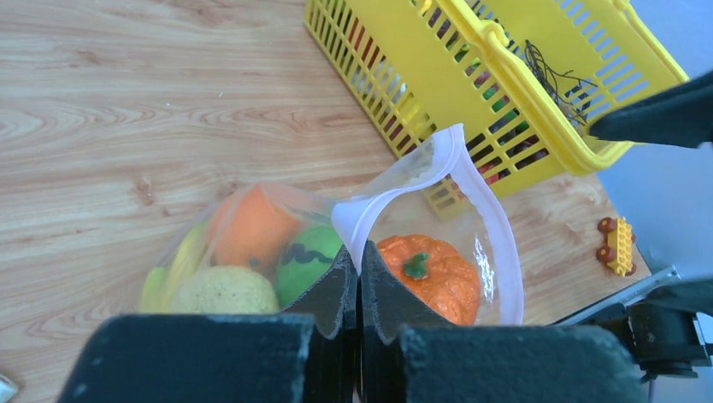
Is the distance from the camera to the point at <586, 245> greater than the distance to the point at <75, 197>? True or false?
true
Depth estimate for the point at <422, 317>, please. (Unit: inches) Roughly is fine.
3 inches
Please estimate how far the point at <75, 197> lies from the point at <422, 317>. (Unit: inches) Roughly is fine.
16 inches
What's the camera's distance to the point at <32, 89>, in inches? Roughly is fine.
15 inches
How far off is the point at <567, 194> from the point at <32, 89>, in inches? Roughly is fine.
31 inches
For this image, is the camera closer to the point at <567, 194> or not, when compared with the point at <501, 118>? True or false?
false
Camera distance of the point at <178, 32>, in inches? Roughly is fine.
19 inches
